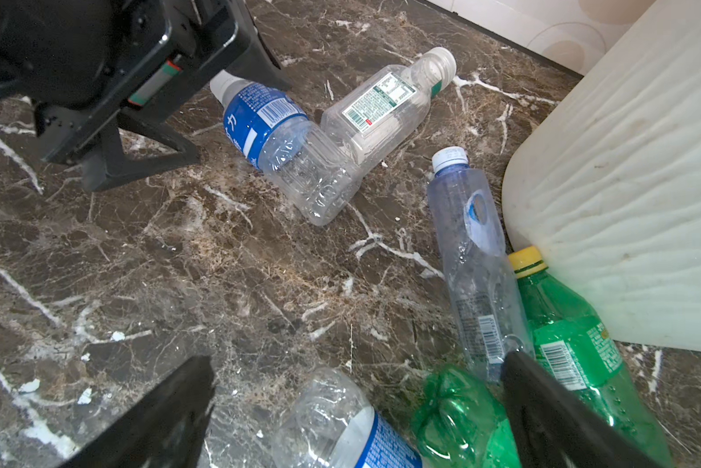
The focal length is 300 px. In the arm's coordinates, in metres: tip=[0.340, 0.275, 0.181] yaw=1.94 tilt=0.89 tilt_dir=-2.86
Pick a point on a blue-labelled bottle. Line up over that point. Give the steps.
Blue-labelled bottle: at (282, 142)
Going straight down, the gripper lands at: (332, 351)
Gap right in the image ≈ -0.046 m
Gap up in the image ≈ 0.144 m
Image right, in the arm's axes = (cos(yaw), sin(yaw)) = (cos(1.94), sin(1.94)) = (-0.361, 0.933)
Image up, in the arm's axes = (-sin(yaw), cos(yaw)) = (-0.933, -0.361)
Move = gap right × image right + gap up × image up = -0.046 × (-0.361, 0.933) + 0.144 × (-0.933, -0.361) = (-0.118, -0.095) m
Target = tip + move = (0.340, 0.275) + (-0.118, -0.095) = (0.222, 0.180) m
Length of the move = √((-0.118)² + (-0.095)²) = 0.151 m
Lined up before moving (within 0.02 m)? 0.151 ≥ 0.02, so no
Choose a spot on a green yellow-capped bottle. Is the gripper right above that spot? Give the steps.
Green yellow-capped bottle: at (576, 348)
Going straight down, the gripper lands at: (332, 351)
Gap right in the image ≈ 0.173 m
Gap up in the image ≈ 0.002 m
Image right, in the arm's axes = (cos(yaw), sin(yaw)) = (cos(1.94), sin(1.94)) = (-0.361, 0.933)
Image up, in the arm's axes = (-sin(yaw), cos(yaw)) = (-0.933, -0.361)
Move = gap right × image right + gap up × image up = 0.173 × (-0.361, 0.933) + 0.002 × (-0.933, -0.361) = (-0.064, 0.161) m
Target = tip + move = (0.340, 0.275) + (-0.064, 0.161) = (0.276, 0.436) m
Length of the move = √((-0.064)² + 0.161²) = 0.173 m
Lined up (within 0.02 m)? 0.173 ≥ 0.02, so no
